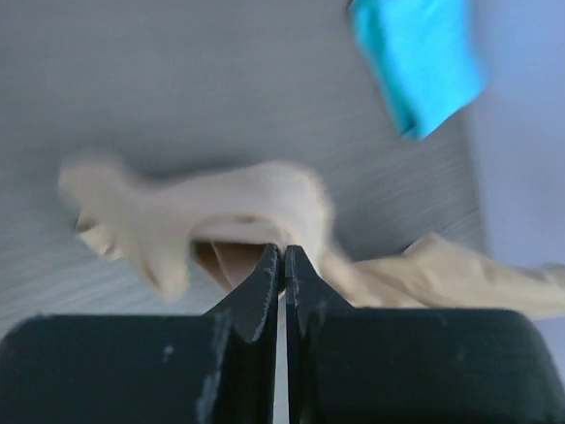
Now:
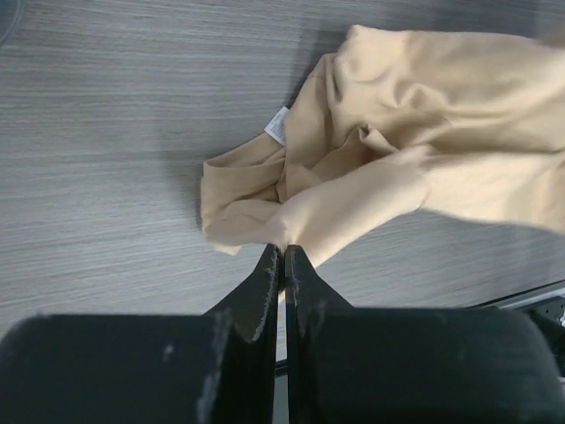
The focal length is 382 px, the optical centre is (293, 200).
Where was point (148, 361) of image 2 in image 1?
on the gripper
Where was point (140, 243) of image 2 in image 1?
out of view
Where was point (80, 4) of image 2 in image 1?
out of view
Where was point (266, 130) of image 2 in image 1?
out of view
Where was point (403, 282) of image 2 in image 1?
out of view
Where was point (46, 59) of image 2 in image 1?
out of view
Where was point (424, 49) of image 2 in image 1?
hidden
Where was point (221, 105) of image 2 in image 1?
out of view
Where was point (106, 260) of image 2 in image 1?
out of view
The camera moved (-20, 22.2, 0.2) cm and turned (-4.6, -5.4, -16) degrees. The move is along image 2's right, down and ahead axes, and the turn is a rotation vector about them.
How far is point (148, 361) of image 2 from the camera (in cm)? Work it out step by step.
Same point in image 1: it moves with the camera, so can't triangulate
Estimated depth: about 3.0 cm
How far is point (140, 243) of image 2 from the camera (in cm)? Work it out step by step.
Same point in image 1: out of view, so can't triangulate
Estimated depth: about 32.8 cm
